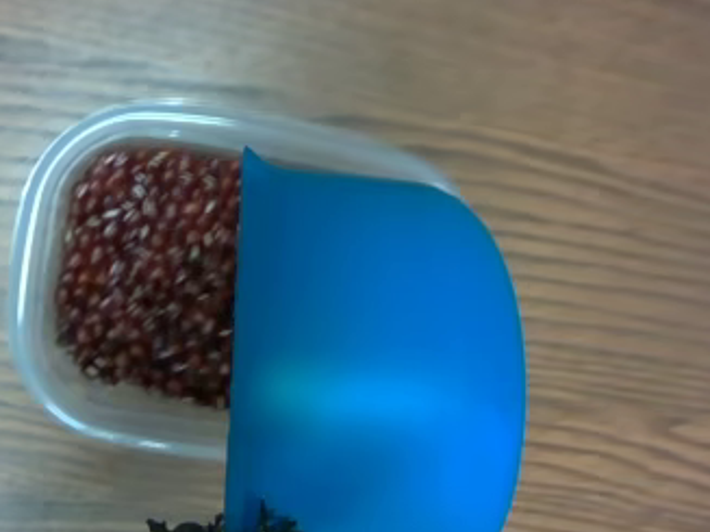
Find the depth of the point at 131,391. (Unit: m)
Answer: That's 0.254 m.
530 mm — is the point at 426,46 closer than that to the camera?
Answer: Yep
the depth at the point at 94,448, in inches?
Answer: About 11.6 in.
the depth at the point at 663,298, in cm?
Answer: Estimated at 38.1 cm.
